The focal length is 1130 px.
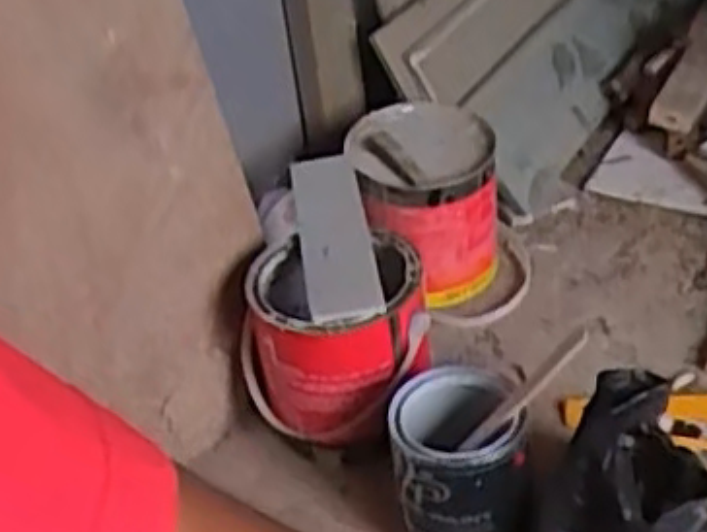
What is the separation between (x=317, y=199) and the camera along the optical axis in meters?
1.05

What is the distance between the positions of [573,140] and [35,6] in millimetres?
803

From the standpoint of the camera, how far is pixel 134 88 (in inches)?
35.46

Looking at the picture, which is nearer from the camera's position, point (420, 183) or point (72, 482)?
point (72, 482)

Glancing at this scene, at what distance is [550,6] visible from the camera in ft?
5.26

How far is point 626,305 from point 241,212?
397mm

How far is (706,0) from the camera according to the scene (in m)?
1.64

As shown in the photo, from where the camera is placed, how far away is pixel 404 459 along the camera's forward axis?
850mm

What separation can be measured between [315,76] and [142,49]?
0.35 metres

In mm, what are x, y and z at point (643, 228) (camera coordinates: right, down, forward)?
(328, -42, 1258)

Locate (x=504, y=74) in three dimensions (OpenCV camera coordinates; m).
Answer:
(0.189, -0.241, 1.404)

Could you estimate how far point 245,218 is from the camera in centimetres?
104.8

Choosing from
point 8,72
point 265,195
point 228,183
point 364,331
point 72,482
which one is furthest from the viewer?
point 265,195

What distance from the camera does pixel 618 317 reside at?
111.6 cm

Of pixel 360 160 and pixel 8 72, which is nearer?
pixel 8 72

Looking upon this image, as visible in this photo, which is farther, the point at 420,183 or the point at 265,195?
the point at 265,195

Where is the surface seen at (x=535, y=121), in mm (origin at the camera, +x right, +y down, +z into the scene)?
(232, -185, 1425)

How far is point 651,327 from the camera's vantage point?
1.11m

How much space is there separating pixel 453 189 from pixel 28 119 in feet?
1.41

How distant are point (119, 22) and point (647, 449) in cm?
53.1

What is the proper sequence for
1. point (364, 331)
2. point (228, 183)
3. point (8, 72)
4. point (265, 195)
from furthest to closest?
point (265, 195), point (228, 183), point (364, 331), point (8, 72)

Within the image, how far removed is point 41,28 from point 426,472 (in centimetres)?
42.6

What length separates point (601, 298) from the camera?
3.776 ft
